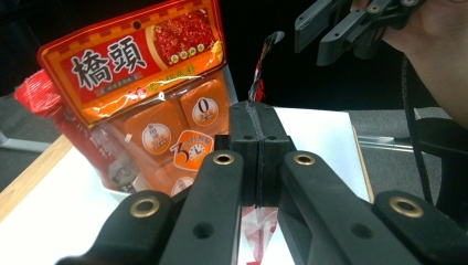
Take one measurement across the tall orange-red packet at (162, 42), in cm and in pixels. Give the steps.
Real size ≈ 18.0 cm
Edges: (59, 89), (219, 18)
Size in pixels = √((219 - 59)² + (89 - 18)²) = 175 px
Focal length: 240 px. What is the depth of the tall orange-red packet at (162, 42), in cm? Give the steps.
Distance = focal length · real size / size in pixels = 240 · 18.0 / 175 = 24.7 cm
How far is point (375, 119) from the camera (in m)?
1.436
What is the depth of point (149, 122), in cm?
26.6
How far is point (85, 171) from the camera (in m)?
0.399
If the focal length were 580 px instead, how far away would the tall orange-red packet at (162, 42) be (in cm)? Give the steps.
Distance = focal length · real size / size in pixels = 580 · 18.0 / 175 = 59.7 cm
